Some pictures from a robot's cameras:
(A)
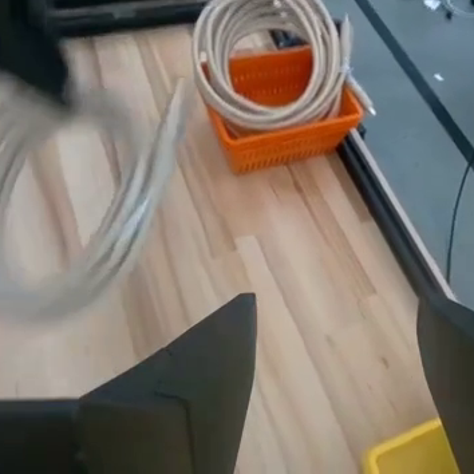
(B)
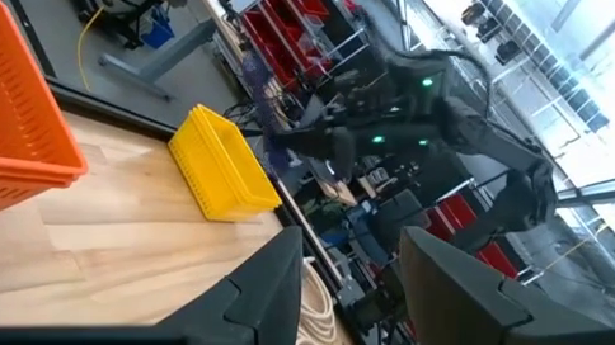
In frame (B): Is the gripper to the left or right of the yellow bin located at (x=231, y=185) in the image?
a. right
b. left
a. right
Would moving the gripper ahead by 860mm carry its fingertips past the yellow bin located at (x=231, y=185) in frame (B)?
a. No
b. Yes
b. Yes
